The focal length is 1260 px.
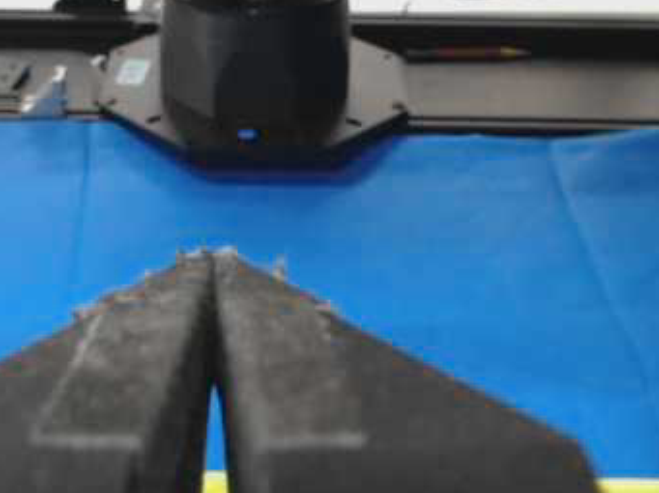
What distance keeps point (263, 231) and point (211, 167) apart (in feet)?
0.25

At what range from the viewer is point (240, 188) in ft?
2.50

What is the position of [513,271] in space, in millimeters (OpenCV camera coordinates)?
(100, 14, 697)

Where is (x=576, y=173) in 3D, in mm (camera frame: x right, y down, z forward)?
(154, -46, 799)

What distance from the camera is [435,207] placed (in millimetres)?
753

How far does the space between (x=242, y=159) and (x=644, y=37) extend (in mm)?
355

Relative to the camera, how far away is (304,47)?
2.456 feet

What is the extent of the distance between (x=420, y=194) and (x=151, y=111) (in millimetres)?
181

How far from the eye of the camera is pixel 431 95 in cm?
88.1

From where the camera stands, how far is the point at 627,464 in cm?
8.8

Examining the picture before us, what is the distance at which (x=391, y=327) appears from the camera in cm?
12.4

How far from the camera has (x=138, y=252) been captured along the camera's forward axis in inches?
27.36

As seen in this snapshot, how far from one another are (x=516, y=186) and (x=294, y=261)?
166 mm

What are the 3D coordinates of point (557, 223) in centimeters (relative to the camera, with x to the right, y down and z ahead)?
(13.2, -1.4, 74.4)

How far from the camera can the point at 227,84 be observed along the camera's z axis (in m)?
0.76

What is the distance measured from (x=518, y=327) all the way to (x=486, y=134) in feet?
0.75

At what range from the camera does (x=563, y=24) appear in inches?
37.38
